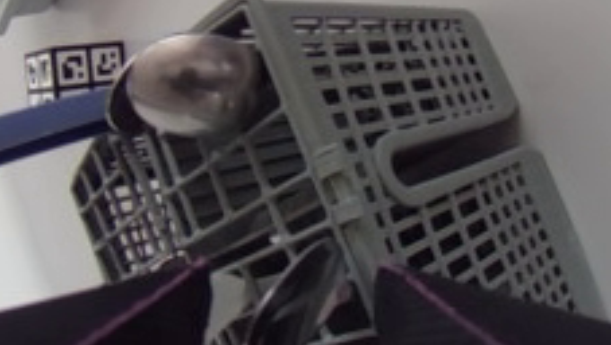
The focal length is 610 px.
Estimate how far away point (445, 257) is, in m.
0.165
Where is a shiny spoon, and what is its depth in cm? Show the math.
Pixel: (181, 87)
Edge pixels: (124, 72), (259, 96)
Span in the image = √((259 - 124)² + (96 - 72)²) = 137 px
True span ≈ 3.6 cm
Depth = focal length · true span / span in the image = 610 · 3.6 / 137 = 16.0 cm
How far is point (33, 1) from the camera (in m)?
0.501
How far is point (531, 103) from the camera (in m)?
0.227
